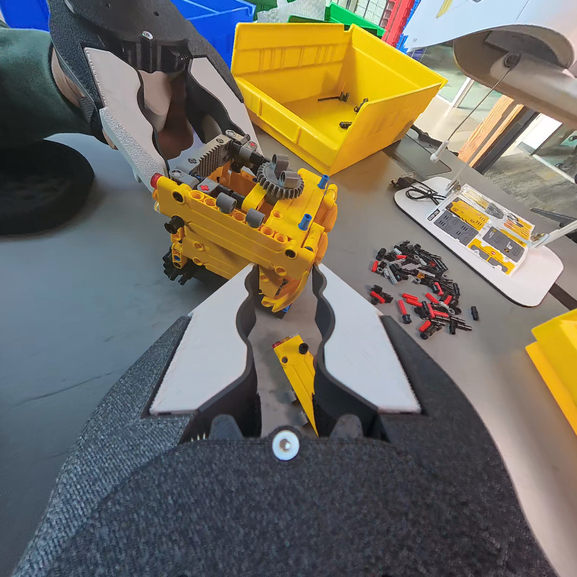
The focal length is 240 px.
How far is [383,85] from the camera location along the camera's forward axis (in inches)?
18.30

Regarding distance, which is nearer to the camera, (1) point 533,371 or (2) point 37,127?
(2) point 37,127

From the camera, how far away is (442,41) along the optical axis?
0.23 m

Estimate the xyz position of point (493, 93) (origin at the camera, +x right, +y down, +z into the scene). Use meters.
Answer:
(3.105, -2.946, 3.660)

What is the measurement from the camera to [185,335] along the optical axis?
0.08 m

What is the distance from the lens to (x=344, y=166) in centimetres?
36.6

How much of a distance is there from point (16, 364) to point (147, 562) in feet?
0.65

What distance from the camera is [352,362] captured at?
0.07 m

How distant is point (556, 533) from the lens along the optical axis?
0.17 metres

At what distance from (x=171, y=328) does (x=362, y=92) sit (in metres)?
0.61

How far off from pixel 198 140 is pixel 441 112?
3798 millimetres

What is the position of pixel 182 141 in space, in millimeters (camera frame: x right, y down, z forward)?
(-94, -131, 216)

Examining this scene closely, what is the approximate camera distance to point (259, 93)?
1.101ft

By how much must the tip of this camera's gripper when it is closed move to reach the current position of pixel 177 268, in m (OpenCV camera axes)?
(-0.082, 0.000, 0.027)

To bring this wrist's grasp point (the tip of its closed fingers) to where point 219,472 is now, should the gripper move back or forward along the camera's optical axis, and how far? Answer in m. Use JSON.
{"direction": "back", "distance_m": 0.105}

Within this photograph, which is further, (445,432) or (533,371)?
(533,371)

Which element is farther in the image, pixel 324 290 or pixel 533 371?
pixel 533 371

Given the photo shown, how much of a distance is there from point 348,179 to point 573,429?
1.199 feet

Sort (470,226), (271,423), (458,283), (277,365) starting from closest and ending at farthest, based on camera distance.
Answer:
1. (271,423)
2. (277,365)
3. (458,283)
4. (470,226)

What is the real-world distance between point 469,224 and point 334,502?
40.5cm

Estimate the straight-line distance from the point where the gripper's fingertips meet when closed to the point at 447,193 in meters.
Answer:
0.36

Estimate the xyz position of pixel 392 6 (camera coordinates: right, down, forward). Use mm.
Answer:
(1532, -4148, 3560)

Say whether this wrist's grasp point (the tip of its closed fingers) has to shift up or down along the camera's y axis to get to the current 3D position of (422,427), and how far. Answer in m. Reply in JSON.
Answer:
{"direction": "down", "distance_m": 0.048}

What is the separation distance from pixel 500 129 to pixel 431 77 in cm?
221.6

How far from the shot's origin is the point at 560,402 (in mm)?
217

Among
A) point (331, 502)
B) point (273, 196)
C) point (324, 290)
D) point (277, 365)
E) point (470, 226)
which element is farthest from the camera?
point (470, 226)

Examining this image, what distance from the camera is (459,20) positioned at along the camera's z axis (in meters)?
0.22
